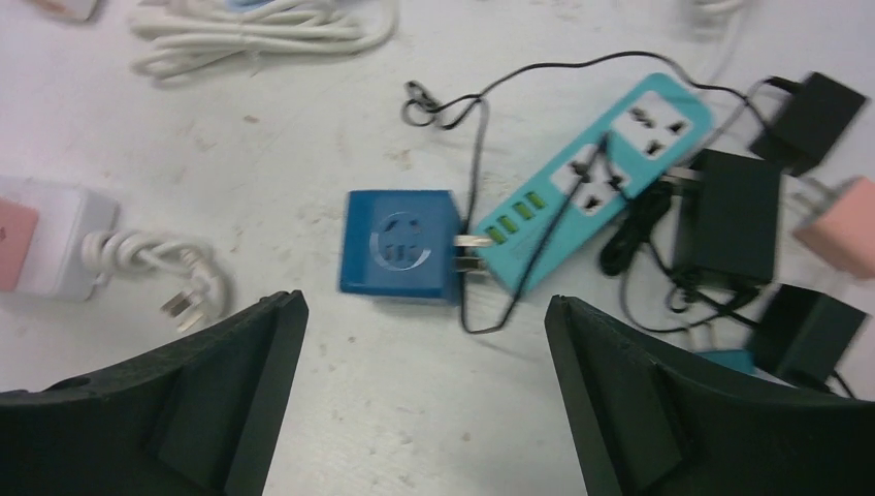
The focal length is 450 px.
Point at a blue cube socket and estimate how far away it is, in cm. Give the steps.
Location: (402, 222)
Endpoints: (344, 239), (454, 247)
Apparent size = √((454 − 344)² + (247 − 239)²) = 110 px
True size ≈ 6.0 cm
Distance = focal length × true size ÷ apparent size = 450 × 6.0 ÷ 110 = 24.5 cm
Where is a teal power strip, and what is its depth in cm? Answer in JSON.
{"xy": [657, 121], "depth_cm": 26.3}
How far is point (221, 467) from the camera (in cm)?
9.3
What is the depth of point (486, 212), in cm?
29.9
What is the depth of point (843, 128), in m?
0.253
